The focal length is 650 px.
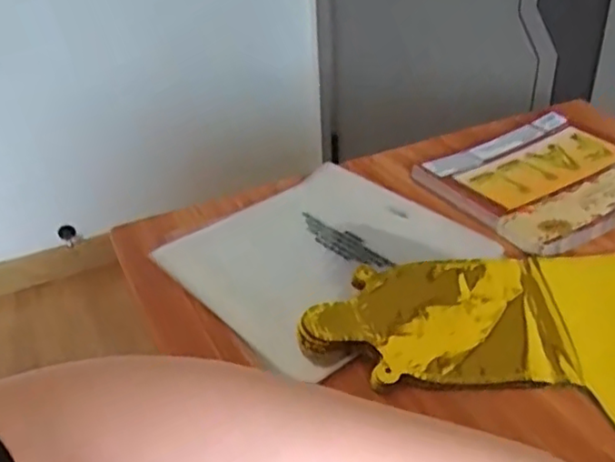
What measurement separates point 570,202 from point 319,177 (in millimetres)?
219

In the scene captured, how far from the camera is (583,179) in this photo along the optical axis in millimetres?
582

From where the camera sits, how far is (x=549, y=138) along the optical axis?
649mm

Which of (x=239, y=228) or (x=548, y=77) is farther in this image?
(x=548, y=77)

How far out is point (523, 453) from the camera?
289mm

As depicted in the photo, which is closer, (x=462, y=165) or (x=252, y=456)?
(x=252, y=456)

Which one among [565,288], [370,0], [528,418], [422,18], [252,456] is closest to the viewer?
[252,456]

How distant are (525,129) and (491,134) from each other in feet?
0.11

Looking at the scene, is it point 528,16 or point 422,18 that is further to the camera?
point 422,18

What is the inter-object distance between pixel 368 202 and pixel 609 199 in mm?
208

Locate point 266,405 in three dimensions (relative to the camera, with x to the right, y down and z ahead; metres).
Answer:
(-0.019, 0.080, 0.301)

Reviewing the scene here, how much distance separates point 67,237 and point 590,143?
4.940 feet

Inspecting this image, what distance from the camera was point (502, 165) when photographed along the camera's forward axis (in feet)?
2.00

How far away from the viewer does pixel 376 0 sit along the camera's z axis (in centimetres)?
162.6

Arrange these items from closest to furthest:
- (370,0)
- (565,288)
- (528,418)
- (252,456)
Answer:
(252,456) < (528,418) < (565,288) < (370,0)

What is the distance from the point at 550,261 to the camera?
1.612ft

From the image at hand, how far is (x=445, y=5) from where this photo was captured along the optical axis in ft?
3.65

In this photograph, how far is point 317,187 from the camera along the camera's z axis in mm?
582

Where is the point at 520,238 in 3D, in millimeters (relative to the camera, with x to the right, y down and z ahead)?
(169, 6, 509)

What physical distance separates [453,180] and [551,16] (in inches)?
20.54

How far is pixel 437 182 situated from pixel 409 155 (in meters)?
0.07

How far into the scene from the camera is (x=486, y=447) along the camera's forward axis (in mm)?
287

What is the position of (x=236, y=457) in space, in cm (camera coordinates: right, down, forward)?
(-3.1, 9.9, 28.5)
